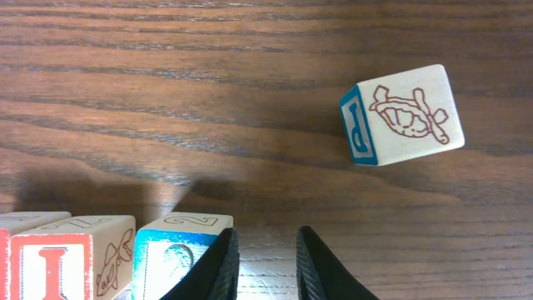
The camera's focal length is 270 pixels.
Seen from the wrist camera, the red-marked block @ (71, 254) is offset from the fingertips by 6.6 cm to the left.
